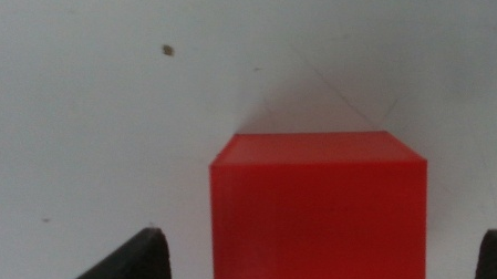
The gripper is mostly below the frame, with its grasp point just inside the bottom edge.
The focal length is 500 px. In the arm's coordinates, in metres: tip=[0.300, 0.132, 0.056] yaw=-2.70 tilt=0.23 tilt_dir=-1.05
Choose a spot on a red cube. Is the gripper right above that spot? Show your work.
Red cube: at (317, 230)
Spot straight below the gripper: (322, 268)
Gap right in the image ≈ -0.002 m
Gap up in the image ≈ 0.008 m
Image right, in the arm's axes = (cos(yaw), sin(yaw)) = (cos(-2.70), sin(-2.70)) = (-0.904, -0.427)
Image up, in the arm's axes = (-sin(yaw), cos(yaw)) = (0.427, -0.904)
Move = gap right · image right + gap up · image up = -0.002 · (-0.904, -0.427) + 0.008 · (0.427, -0.904) = (0.005, -0.006) m
New position = tip + move = (0.300, 0.132) + (0.005, -0.006) = (0.305, 0.126) m
Length of the move = √(0.005² + (-0.006)²) = 0.008 m
Lined up (within 0.02 m)? 0.008 < 0.02, so yes
